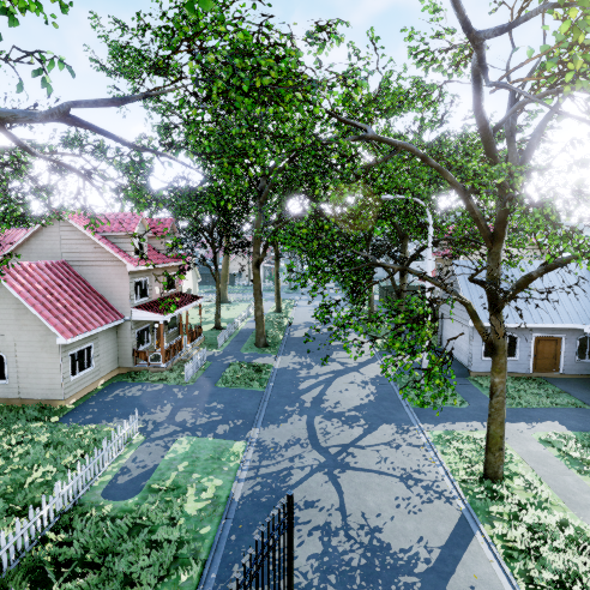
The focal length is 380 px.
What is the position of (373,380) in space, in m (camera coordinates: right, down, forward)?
(4.41, 4.88, 22.30)

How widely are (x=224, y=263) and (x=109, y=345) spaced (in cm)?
2893

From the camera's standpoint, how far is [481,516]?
36.7 ft

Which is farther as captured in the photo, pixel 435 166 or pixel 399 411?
pixel 399 411

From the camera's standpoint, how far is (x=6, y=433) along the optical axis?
47.8 feet

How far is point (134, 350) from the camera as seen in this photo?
73.2 ft

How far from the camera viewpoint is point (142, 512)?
1103cm

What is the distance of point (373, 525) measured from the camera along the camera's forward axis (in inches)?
426

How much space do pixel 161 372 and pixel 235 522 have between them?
1319 cm

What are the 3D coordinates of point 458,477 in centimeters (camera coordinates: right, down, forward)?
(539, 607, 1317)

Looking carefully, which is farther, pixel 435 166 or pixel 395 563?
pixel 435 166

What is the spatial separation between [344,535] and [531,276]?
8.44 metres

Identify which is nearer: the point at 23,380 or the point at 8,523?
the point at 8,523

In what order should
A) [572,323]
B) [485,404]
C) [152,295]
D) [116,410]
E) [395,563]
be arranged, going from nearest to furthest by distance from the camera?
1. [395,563]
2. [116,410]
3. [485,404]
4. [572,323]
5. [152,295]

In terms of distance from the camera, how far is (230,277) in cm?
7107

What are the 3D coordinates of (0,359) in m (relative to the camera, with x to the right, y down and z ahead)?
(-13.82, 2.99, 17.40)

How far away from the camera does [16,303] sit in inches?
668

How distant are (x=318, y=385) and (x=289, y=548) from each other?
45.6 ft

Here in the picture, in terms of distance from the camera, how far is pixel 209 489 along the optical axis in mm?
12168

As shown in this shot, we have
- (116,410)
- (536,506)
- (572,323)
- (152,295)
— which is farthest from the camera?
(152,295)

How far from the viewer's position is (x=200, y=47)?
698 cm

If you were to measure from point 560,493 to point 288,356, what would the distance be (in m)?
17.0

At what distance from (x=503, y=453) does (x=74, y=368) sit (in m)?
18.3
